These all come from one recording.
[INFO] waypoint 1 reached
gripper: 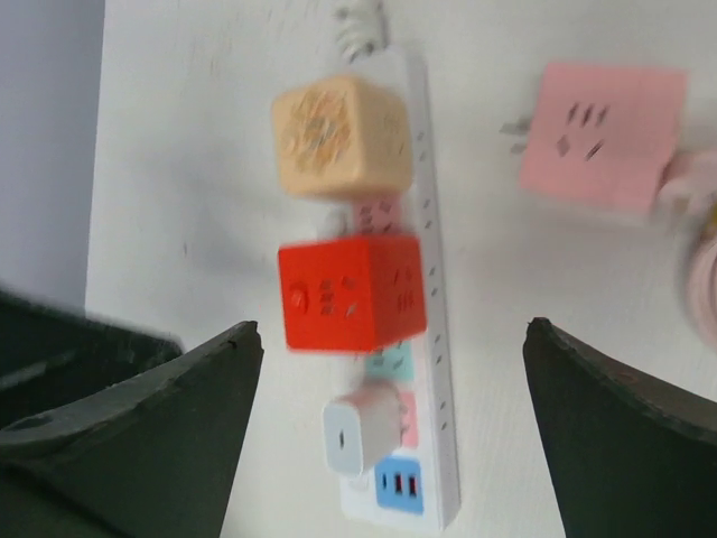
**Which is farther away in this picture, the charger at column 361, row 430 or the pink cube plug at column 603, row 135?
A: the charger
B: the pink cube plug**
A

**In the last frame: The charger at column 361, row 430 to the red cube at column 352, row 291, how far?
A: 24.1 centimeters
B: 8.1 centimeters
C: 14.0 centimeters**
B

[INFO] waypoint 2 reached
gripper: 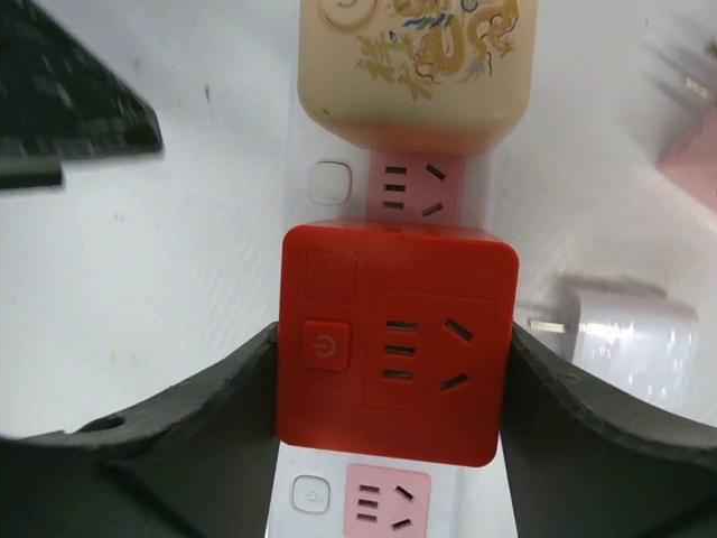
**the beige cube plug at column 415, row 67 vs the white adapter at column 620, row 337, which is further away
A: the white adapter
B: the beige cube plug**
A

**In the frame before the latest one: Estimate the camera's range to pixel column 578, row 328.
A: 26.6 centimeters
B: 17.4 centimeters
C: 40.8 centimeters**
A

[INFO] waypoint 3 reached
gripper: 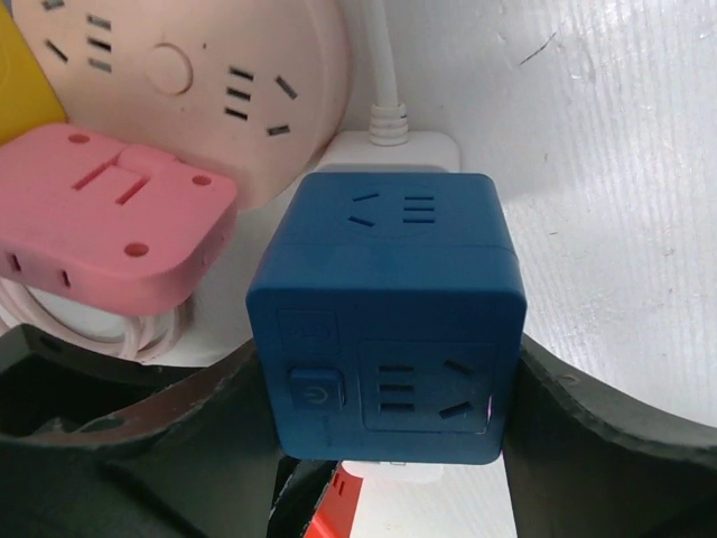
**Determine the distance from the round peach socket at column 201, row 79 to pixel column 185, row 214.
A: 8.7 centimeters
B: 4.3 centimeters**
B

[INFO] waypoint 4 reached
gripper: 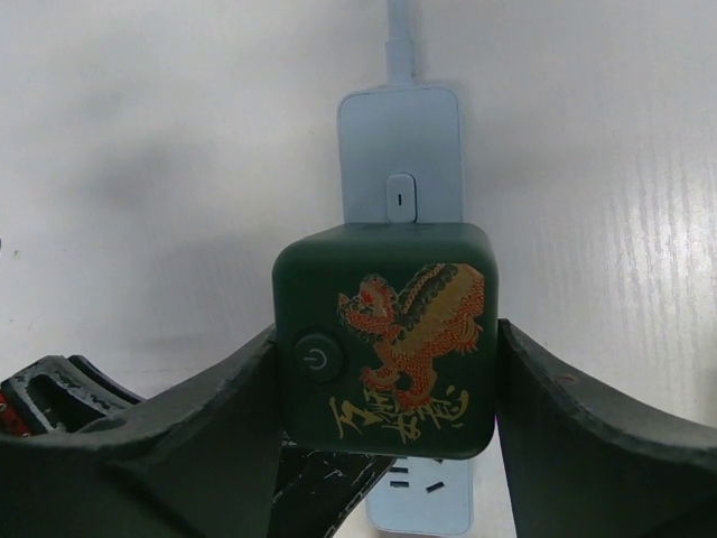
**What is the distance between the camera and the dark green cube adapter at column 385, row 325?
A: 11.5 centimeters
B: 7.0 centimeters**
A

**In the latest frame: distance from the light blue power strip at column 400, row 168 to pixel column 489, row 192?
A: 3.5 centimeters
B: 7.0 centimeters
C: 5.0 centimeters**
A

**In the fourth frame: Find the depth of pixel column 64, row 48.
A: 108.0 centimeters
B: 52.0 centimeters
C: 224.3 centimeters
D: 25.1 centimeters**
D

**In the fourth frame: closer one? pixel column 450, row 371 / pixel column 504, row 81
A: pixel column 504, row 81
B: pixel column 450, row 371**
B

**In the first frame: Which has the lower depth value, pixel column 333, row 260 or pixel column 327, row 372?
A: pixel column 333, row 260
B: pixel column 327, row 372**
A

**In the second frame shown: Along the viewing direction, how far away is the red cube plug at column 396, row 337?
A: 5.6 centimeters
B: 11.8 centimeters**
B

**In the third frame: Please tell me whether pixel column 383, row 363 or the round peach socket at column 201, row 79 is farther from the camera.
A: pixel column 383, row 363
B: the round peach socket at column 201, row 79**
B

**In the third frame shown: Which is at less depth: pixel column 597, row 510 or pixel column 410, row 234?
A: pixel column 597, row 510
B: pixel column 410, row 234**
A

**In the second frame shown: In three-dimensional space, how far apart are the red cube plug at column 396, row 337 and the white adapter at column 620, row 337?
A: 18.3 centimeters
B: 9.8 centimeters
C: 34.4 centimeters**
B

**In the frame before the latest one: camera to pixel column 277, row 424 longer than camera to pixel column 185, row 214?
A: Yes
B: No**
B

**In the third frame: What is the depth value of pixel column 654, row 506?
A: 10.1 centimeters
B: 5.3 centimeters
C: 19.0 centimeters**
B

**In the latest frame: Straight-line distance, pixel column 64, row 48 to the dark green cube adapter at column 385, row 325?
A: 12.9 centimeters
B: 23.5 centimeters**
B

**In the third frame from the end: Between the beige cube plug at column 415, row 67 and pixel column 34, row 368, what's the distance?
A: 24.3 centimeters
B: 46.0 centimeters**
A

